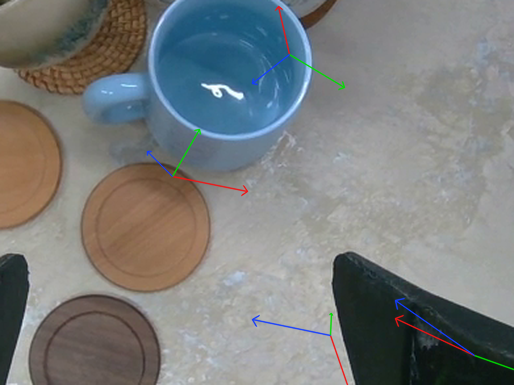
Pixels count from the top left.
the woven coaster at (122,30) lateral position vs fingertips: 4.2 centimeters left
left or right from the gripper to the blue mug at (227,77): Right
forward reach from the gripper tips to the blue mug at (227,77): 22.1 centimeters
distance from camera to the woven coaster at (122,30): 37.0 centimeters
